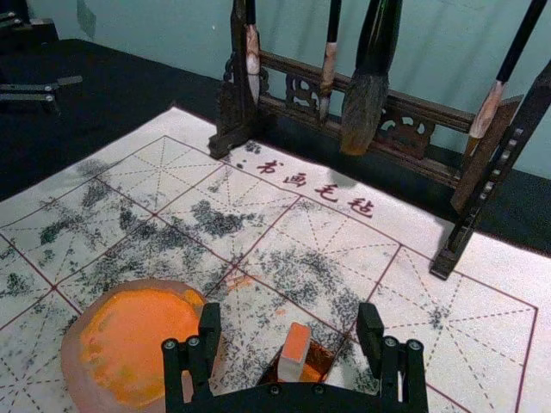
Operator: The block at pixel (x=294, y=347) and the small dark holder at pixel (x=320, y=356): which of them is farther from the lens?
Robot: The small dark holder
Operator: Report the point-to-point distance between the surface at (x=457, y=249) and the block at pixel (x=294, y=347).
Robot: Approx. 6.6 inches
Operator: Work out how far the surface at (x=523, y=218) is from the camera's viewpoint.
Robot: Approx. 11.8 inches
Operator: distance camera the surface at (x=535, y=373)
Robot: Approx. 8.2 inches
Operator: From the camera, how far is the surface at (x=267, y=101)?
Robot: Approx. 13.6 inches
Operator: Is the surface at (x=216, y=27) or the surface at (x=457, y=249) the nearer one?
Robot: The surface at (x=457, y=249)
